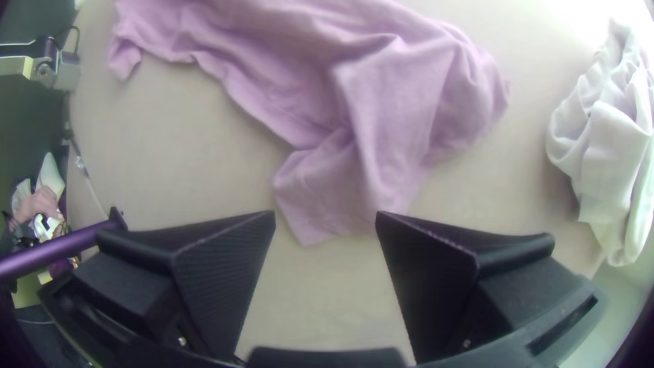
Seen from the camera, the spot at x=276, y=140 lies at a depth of 18.0 cm.
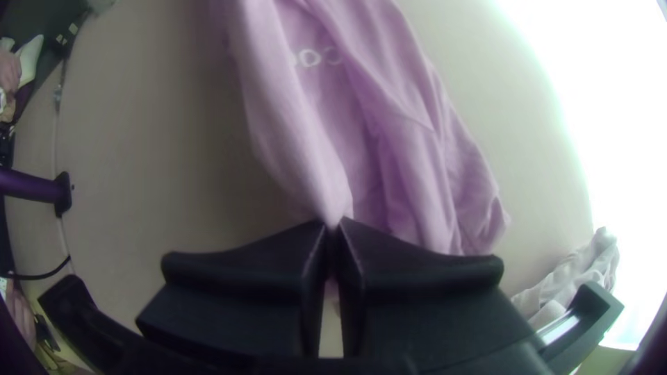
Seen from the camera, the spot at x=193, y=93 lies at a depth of 18.4 cm.
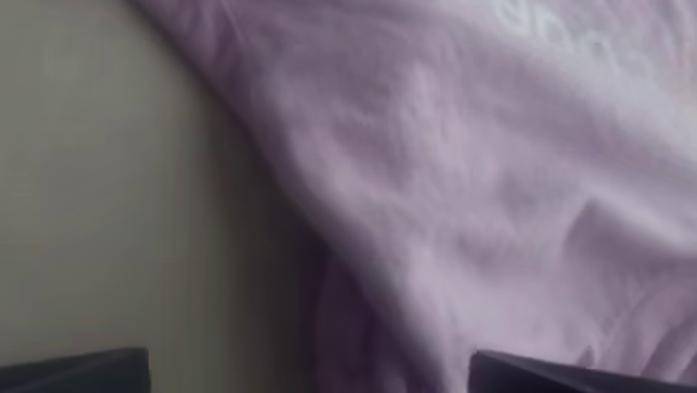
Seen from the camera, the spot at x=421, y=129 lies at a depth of 14.4 cm.
